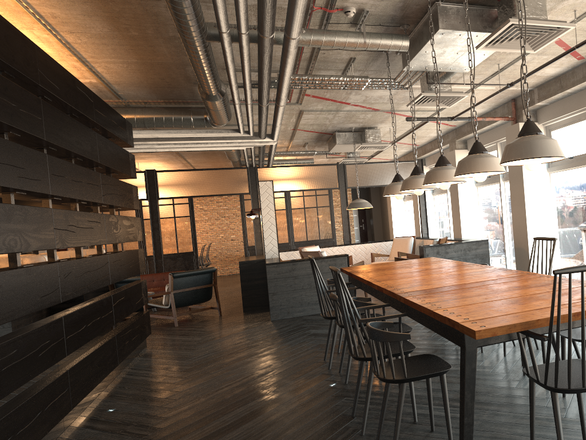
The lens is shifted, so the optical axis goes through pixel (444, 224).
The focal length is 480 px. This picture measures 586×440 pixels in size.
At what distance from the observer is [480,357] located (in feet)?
14.1

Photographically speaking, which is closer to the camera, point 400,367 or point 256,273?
point 400,367

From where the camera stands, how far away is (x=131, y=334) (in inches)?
199

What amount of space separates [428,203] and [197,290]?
22.0 ft

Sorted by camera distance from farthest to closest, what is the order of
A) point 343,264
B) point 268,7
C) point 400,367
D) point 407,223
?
point 407,223
point 343,264
point 268,7
point 400,367

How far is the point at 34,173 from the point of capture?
10.3 feet

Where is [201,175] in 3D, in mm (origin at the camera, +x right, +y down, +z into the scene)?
(-5237, -1072, 10261)

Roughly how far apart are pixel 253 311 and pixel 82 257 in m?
3.71

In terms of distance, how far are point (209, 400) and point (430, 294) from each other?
2.07 meters

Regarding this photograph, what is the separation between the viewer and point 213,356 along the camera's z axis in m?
5.10

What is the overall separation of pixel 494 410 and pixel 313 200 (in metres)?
9.89

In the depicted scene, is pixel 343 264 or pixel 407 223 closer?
pixel 343 264

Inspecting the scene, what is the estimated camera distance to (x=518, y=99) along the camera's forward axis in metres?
7.76

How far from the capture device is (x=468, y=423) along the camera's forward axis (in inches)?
91.8

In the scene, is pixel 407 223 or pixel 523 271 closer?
pixel 523 271

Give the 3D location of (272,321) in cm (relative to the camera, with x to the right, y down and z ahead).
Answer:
(-243, 137, 675)

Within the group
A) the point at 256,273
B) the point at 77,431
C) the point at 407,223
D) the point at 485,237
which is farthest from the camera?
the point at 407,223

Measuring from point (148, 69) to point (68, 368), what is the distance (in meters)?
3.15

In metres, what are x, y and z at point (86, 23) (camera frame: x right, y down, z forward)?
(-2.91, -1.64, 3.87)

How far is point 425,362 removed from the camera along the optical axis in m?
2.77

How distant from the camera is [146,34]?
13.7ft

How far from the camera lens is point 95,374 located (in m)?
3.94

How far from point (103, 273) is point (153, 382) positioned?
1096 millimetres
